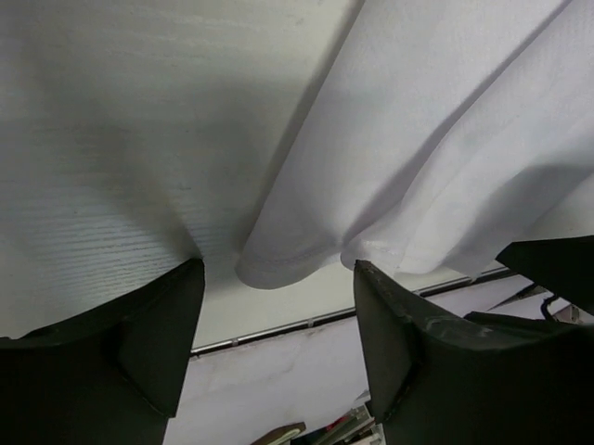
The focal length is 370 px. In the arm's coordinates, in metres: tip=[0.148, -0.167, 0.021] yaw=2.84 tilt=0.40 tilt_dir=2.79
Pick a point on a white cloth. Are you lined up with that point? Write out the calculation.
White cloth: pixel (442, 150)
Going straight down, the gripper lands at: (268, 249)
Error right in the image ≈ 0.076 m
Error up in the image ≈ 0.031 m
Image right, in the arm's axes = (cos(yaw), sin(yaw)) = (cos(2.84), sin(2.84)) = (-0.955, 0.297)
Image up, in the arm's axes = (-sin(yaw), cos(yaw)) = (-0.297, -0.955)
Move = error right × image right + error up × image up = 0.076 × (-0.955, 0.297) + 0.031 × (-0.297, -0.955) = (-0.082, -0.007) m
Target = tip + move = (0.148, -0.167) + (-0.082, -0.007) = (0.066, -0.174) m
Distance to move = √((-0.082)² + (-0.007)²) = 0.082 m
Lined up (within 0.02 m)? 0.082 ≥ 0.02, so no
